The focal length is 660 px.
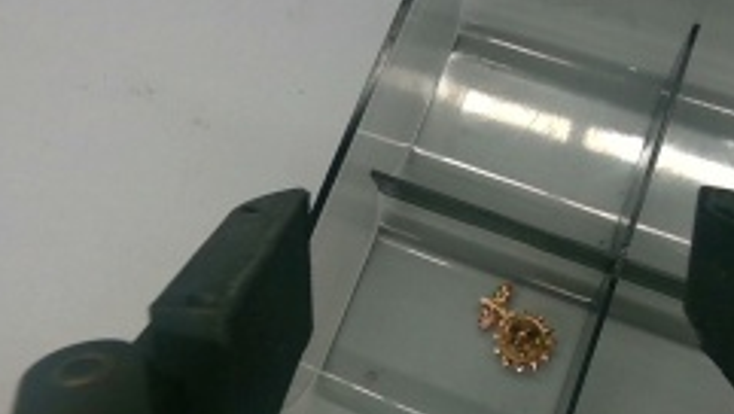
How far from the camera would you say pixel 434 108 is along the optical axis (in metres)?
0.176

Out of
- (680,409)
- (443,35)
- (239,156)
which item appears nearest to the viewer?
(680,409)

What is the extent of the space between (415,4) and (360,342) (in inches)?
3.24

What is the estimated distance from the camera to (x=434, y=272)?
167 mm

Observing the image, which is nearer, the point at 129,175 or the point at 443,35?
the point at 443,35

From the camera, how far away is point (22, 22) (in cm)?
21.7

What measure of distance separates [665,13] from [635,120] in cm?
2.9

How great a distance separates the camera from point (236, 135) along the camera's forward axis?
19.1cm

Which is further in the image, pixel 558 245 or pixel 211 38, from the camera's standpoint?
pixel 211 38

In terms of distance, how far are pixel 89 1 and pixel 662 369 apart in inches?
7.71

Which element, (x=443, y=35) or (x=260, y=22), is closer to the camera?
(x=443, y=35)

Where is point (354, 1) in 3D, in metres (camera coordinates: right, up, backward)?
(-0.003, 0.060, -0.192)

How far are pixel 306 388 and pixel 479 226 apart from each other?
59 mm

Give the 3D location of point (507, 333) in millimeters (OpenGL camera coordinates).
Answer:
(34, -31, -158)

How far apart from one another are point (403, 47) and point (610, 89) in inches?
2.34

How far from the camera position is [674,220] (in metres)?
0.155

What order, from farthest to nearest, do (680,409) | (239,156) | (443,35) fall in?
(239,156) > (443,35) > (680,409)

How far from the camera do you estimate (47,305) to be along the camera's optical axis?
0.631 ft

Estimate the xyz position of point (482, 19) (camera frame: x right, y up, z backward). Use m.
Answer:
(0.032, 0.051, -0.176)

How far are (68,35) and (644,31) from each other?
0.169 meters

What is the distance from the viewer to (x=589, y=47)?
16.8 cm

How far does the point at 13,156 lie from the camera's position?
20.6 centimetres

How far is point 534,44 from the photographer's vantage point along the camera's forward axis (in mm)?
173
